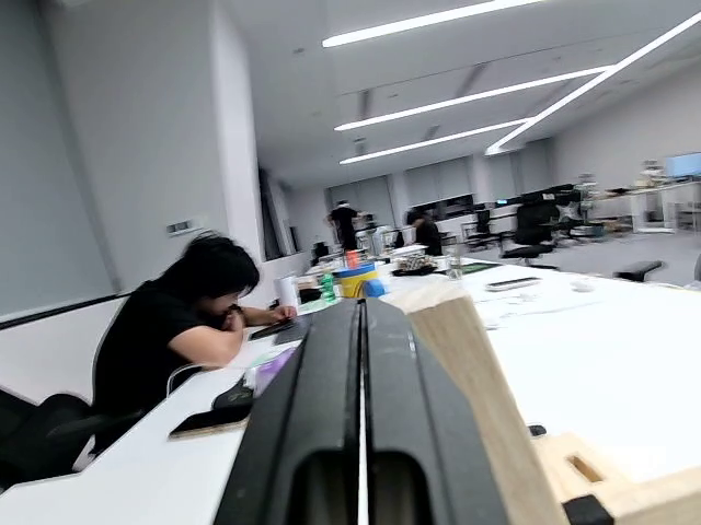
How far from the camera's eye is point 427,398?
61mm

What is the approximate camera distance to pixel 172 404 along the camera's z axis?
2.306 feet

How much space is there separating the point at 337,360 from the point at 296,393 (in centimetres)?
1.1

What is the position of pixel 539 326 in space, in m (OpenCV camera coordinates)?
(0.375, 0.083, 0.688)

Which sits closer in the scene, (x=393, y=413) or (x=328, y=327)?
(x=393, y=413)

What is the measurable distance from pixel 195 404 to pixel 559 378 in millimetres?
659

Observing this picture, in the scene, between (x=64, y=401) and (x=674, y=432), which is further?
(x=64, y=401)

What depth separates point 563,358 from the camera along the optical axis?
0.54 meters

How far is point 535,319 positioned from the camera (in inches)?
28.97

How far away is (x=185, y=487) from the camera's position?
42.1cm

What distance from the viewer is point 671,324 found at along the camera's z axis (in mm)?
569

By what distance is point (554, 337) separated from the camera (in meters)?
0.62

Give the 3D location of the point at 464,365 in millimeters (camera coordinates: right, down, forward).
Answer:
(39, 29, 120)

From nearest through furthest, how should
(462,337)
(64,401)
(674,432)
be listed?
(462,337) < (674,432) < (64,401)

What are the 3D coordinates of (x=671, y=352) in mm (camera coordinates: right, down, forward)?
(458, 97, 481)

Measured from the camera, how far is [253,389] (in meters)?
0.65

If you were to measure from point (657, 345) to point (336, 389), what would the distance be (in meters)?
0.65

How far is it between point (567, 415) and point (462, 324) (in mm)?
379

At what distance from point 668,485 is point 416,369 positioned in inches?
10.40

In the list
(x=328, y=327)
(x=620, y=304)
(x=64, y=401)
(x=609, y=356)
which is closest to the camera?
(x=328, y=327)

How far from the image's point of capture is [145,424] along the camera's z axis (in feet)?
2.06

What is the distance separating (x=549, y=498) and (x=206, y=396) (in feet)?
2.37

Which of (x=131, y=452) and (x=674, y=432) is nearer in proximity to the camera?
(x=674, y=432)
